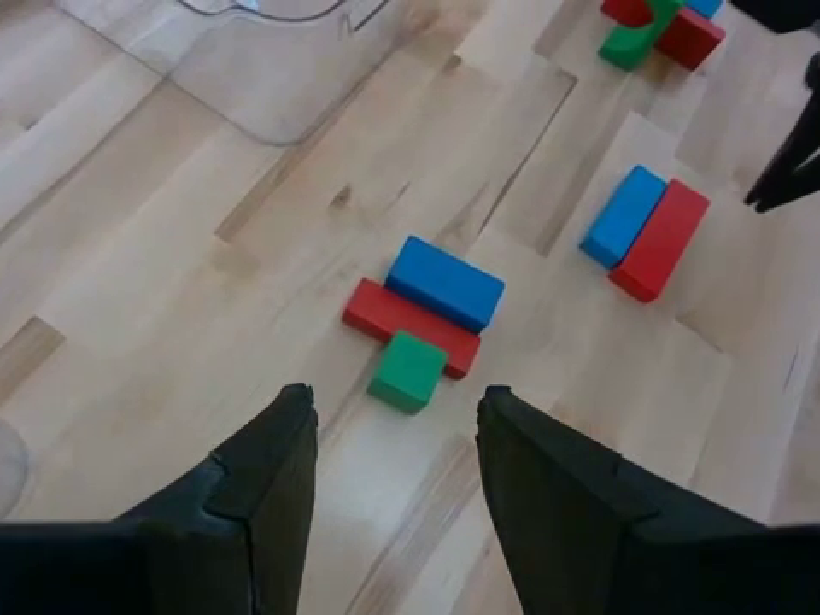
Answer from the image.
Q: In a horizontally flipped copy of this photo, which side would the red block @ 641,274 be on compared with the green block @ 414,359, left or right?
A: Left
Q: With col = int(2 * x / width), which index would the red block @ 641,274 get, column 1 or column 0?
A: Column 1
